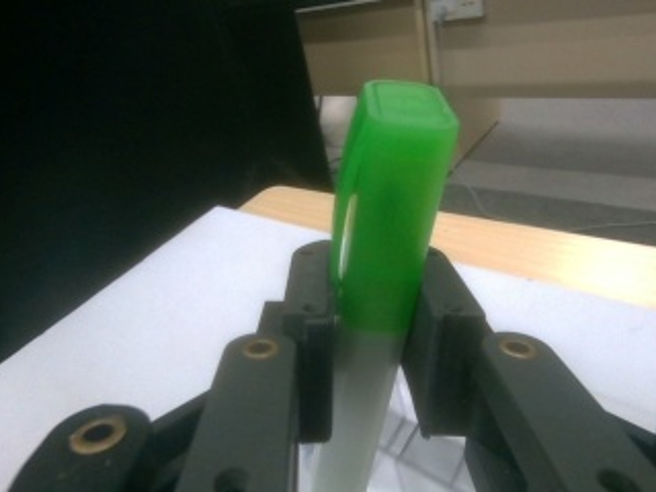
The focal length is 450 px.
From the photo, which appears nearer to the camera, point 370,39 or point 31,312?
point 31,312

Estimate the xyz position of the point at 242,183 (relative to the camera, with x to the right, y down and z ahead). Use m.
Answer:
(-0.254, -0.187, 1.330)

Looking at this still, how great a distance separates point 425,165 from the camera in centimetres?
7.2

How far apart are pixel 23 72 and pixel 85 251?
0.370 m

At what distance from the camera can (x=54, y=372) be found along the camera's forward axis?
394mm

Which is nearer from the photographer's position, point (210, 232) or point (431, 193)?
point (431, 193)

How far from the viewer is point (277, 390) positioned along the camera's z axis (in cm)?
6.0

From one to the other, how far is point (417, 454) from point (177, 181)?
102.5 centimetres

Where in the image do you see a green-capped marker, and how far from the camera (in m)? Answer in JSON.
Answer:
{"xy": [388, 234], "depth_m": 0.077}

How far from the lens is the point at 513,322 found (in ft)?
1.068

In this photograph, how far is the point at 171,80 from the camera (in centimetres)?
109.2

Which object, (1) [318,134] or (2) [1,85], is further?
(1) [318,134]

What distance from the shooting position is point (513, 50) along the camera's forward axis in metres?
1.454

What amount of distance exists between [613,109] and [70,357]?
92.98 inches

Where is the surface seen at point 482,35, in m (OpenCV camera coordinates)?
(0.516, -0.701, 1.480)

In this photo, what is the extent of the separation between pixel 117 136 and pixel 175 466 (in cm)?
108.0

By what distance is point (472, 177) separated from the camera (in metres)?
1.825

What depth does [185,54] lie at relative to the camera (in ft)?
3.666
